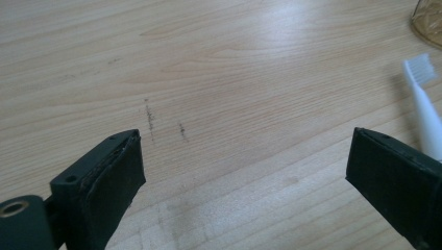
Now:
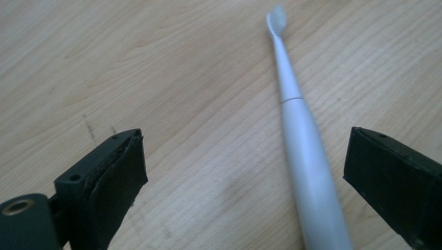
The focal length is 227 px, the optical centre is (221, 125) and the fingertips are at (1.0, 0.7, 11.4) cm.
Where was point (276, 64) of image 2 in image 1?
[415, 112]
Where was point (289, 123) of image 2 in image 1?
out of view
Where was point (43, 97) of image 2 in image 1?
[100, 65]
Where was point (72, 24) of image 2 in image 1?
[159, 7]
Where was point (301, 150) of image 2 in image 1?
out of view
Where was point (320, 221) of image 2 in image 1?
out of view
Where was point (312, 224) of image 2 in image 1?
out of view
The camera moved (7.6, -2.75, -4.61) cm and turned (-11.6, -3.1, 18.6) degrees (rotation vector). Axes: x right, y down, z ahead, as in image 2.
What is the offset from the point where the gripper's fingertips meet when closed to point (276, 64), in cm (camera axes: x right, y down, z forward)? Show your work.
In image 1: (415, 112)
Lens distortion: small
With the camera's turn undone = (415, 112) rotated by (11.6, 3.1, -18.6) degrees = (427, -8)
Disparity in x = 427 − 276 = 151 px
Pixels from centre = 427 − 221 = 206 px
Depth = (focal length × move right − pixels from centre × move ahead) / disparity = (227 × 7.6 − 206 × (-4.61)) / 151 = (1725.2 − (-949.66)) / 151 = 2674.86 / 151 = 17.7 cm
Right of the camera = (x − centre x) × depth / focal length = (276 − 221) × 17.7 / 227 = 4.3 cm
Down from the camera = (y − centre y) × depth / focal length = (64 − 125) × 17.7 / 227 = -4.8 cm
From the fingertips = (right, down, depth) − fingertips = (4.3, -4.8, 17.7) − (1.0, 0.7, 11.4) = (3.3, -5.5, 6.3) cm
Between the fingers? no
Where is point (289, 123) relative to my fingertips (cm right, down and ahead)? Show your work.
In image 1: out of view, so can't triangulate
Estimated depth ≈ 15.4 cm
Right of the camera = (x − centre x) × depth / focal length = (289 − 221) × 15.4 / 227 = 4.6 cm
Down from the camera = (y − centre y) × depth / focal length = (123 − 125) × 15.4 / 227 = -0.1 cm
From the fingertips = (right, down, depth) − fingertips = (4.6, -0.1, 15.4) − (1.0, 0.7, 11.4) = (3.6, -0.8, 4.0) cm
Between the fingers? no
